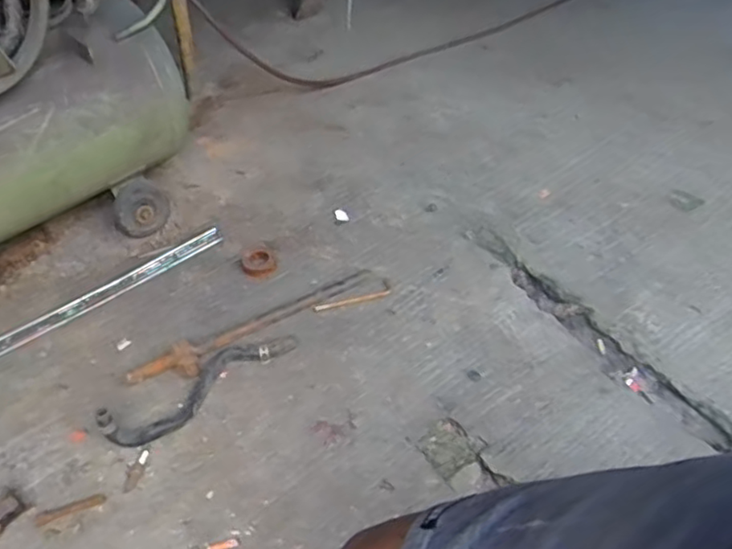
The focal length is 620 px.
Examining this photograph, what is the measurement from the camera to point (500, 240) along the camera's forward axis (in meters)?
1.294

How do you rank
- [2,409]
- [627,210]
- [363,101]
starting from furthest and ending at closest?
[363,101], [627,210], [2,409]

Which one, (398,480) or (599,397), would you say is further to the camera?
(599,397)

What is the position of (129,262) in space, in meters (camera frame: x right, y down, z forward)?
(-0.470, -0.023, 1.202)

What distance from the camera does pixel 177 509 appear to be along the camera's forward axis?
0.879 m

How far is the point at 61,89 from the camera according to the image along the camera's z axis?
3.273 feet

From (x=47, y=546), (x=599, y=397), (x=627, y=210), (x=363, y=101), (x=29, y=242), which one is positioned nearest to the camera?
(x=47, y=546)

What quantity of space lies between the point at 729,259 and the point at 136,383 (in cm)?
117.5

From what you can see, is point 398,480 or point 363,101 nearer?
point 398,480

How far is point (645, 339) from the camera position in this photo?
3.852ft

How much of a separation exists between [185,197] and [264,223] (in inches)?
7.96

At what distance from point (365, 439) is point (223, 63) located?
110.8 cm

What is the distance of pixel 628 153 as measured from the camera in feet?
4.917

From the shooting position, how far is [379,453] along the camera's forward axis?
37.88 inches

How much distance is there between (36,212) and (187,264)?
285 millimetres

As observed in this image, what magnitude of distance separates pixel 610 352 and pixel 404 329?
1.250ft

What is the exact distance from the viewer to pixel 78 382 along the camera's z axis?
3.296 ft

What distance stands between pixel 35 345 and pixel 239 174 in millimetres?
572

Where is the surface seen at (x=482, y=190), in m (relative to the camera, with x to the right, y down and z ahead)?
(0.245, -0.179, 1.400)

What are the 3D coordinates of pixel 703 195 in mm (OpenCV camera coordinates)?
(728, -167, 1460)

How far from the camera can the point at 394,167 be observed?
142.4 centimetres

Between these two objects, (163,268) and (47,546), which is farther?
(163,268)

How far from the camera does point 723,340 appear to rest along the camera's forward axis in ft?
3.925
